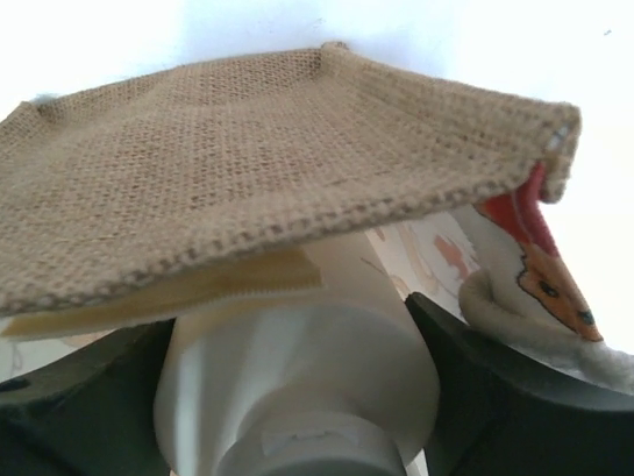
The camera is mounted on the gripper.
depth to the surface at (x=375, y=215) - 0.063 m
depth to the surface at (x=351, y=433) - 0.078 m
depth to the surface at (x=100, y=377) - 0.077 m
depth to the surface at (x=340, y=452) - 0.075 m
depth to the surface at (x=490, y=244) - 0.084 m
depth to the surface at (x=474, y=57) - 0.204 m
